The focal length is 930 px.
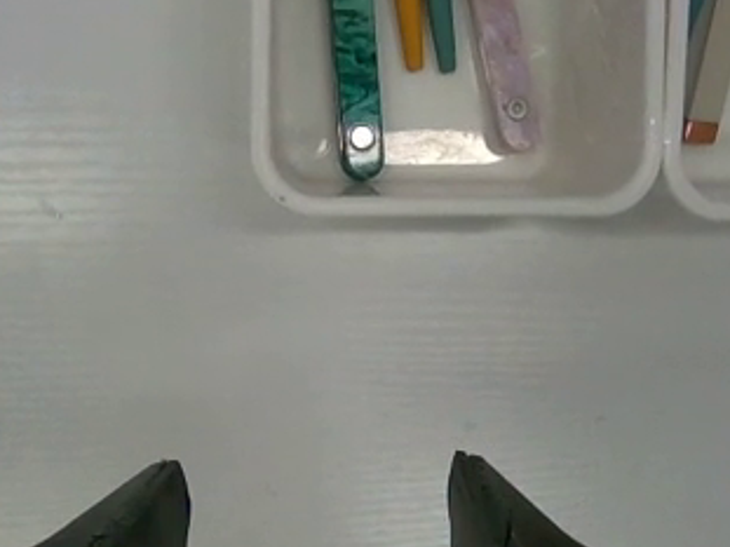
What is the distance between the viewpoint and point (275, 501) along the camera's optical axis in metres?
0.28

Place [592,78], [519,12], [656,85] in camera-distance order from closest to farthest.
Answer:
[656,85] < [592,78] < [519,12]

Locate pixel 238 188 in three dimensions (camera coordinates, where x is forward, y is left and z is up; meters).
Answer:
(0.273, 0.037, 0.024)

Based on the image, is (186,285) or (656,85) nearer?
(656,85)

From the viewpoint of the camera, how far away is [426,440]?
284mm

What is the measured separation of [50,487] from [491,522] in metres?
0.20

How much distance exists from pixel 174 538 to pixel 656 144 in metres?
0.15

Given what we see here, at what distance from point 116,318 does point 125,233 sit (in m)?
0.03

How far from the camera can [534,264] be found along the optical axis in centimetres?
28.6

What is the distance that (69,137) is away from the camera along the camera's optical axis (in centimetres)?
26.6

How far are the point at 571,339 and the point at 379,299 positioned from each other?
6.2cm

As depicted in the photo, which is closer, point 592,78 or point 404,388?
point 592,78

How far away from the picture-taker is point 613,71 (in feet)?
0.80

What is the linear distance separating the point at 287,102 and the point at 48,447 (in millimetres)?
123

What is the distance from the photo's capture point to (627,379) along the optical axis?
0.956 feet

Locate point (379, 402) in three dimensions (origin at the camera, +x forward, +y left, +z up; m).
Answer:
(0.281, -0.004, -0.040)

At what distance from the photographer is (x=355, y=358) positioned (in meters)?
0.28

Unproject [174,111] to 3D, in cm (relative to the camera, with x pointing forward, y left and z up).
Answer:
(27.0, 5.4, 4.6)

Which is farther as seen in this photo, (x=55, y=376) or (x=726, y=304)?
(x=726, y=304)

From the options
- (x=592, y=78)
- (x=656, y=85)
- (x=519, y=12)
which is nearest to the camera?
(x=656, y=85)

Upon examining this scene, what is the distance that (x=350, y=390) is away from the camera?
0.28 metres

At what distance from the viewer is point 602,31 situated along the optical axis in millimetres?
250

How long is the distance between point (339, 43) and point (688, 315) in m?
0.14
